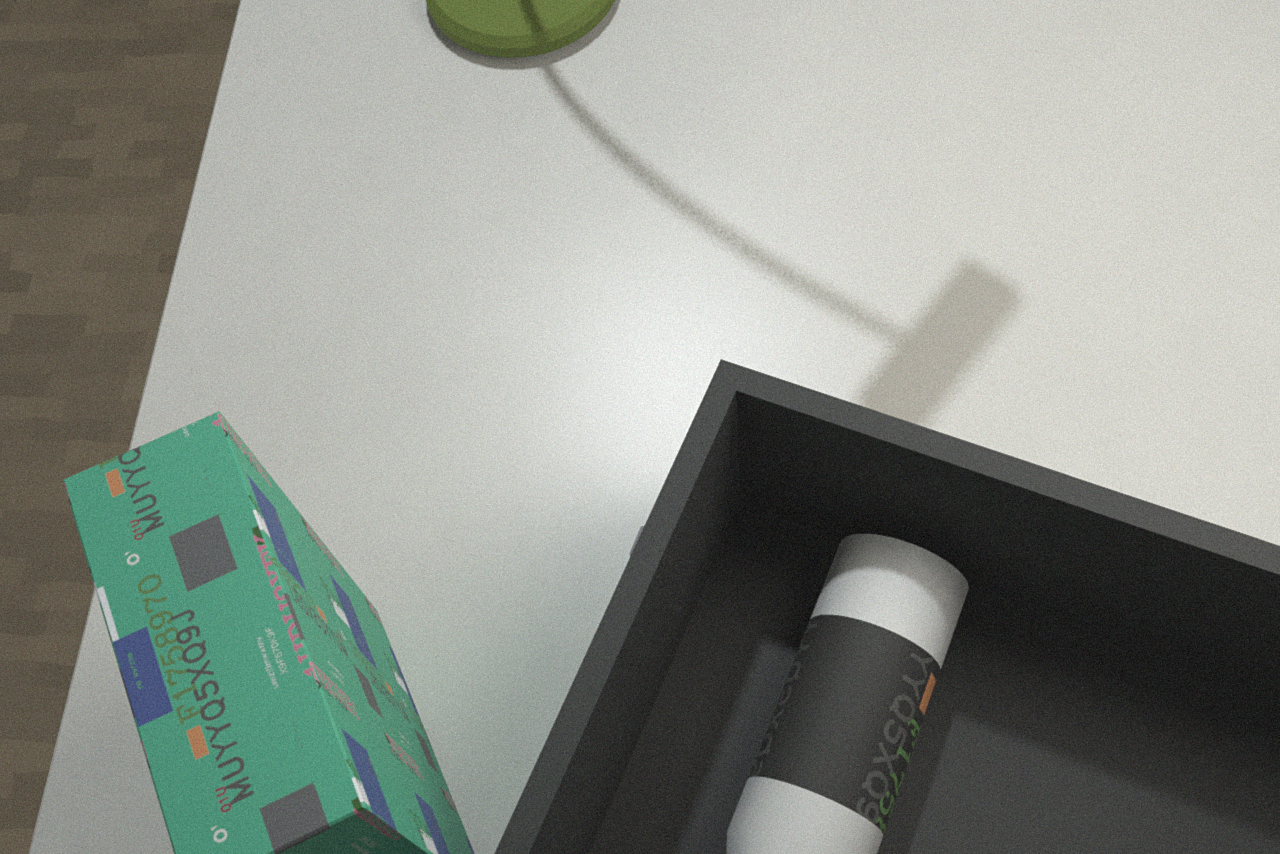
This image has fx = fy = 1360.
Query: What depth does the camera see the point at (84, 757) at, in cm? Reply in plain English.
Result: Roughly 63.7 cm.
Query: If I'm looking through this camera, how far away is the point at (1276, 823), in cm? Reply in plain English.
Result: Maybe 57.8 cm.
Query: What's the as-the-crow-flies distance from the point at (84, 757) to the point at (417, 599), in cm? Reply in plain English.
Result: About 17.0 cm apart.
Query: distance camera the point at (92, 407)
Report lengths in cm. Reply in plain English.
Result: I'd estimate 159.3 cm.
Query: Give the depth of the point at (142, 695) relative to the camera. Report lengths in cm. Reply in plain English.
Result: I'd estimate 42.3 cm.
